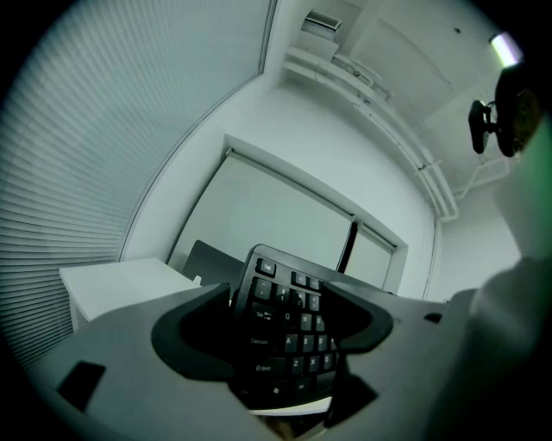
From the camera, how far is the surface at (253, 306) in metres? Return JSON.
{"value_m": 0.089}
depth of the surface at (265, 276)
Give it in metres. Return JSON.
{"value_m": 0.103}
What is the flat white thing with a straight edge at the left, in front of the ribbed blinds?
It looks like a white table.
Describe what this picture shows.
A gripper holds a black keyboard in a white room with a white table, window blinds and pipes along the ceiling.
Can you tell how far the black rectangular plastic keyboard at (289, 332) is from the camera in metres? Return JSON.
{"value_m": 0.084}
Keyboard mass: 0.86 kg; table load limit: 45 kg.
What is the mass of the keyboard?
0.86 kg
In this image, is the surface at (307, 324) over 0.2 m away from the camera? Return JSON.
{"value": false}
